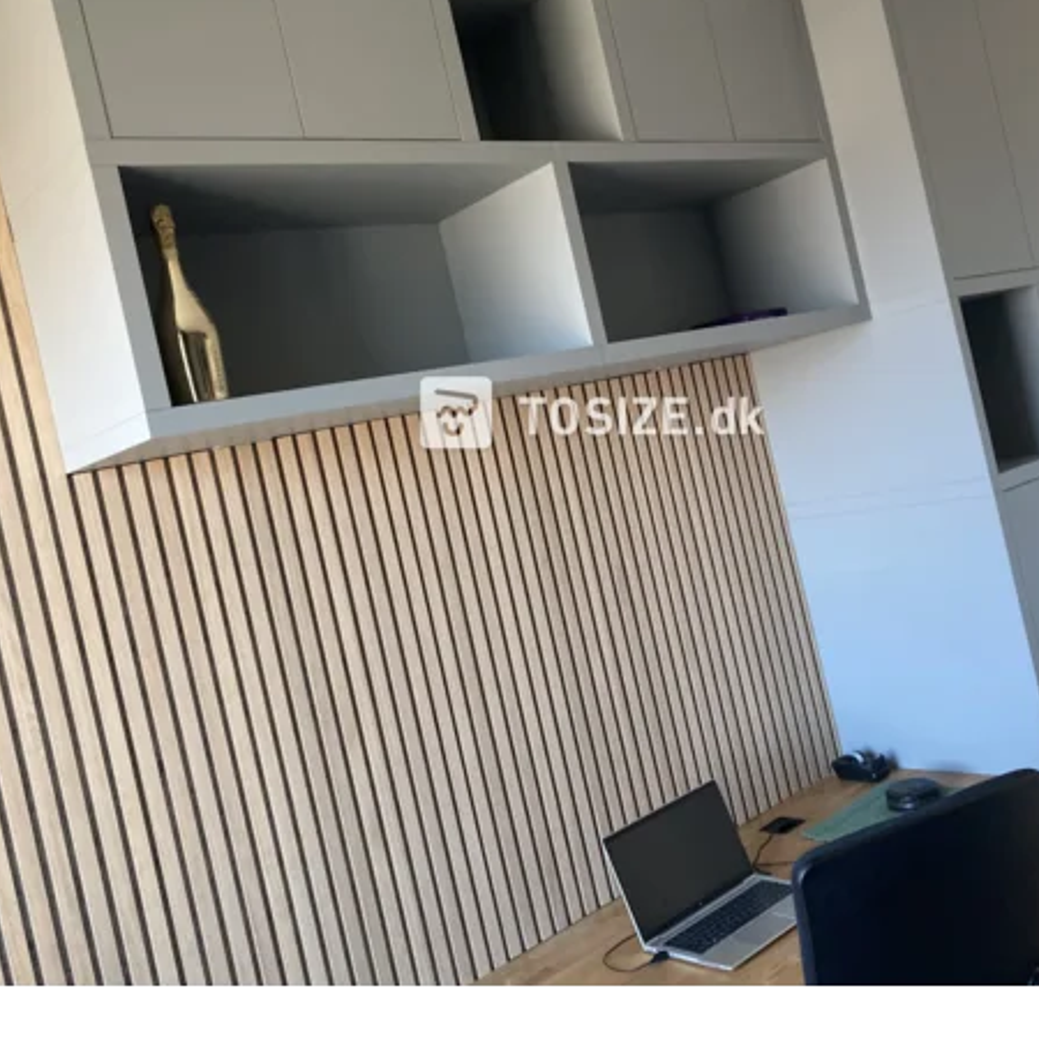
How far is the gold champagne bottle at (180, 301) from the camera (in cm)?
198.6
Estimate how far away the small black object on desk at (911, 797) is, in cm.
282.4
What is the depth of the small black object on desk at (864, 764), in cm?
312.9
